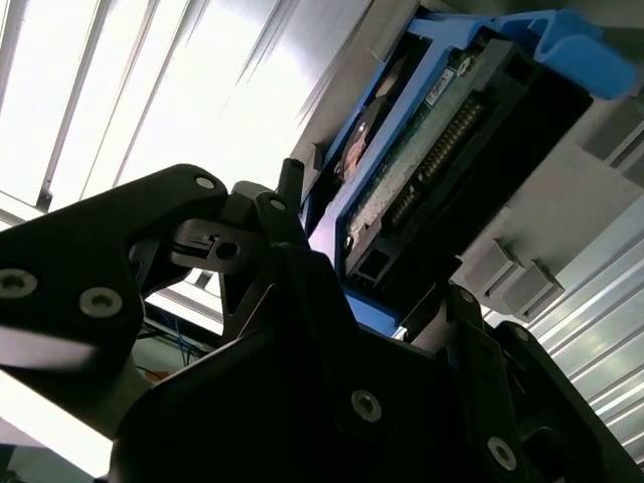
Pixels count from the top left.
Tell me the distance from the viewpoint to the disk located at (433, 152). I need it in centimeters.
9.4 cm
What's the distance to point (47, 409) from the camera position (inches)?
2.4 in
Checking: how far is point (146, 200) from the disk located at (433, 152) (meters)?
0.067 m
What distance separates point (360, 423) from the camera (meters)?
0.061 m
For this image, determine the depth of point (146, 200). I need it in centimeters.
9.1 cm
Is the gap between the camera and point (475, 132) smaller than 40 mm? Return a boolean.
false
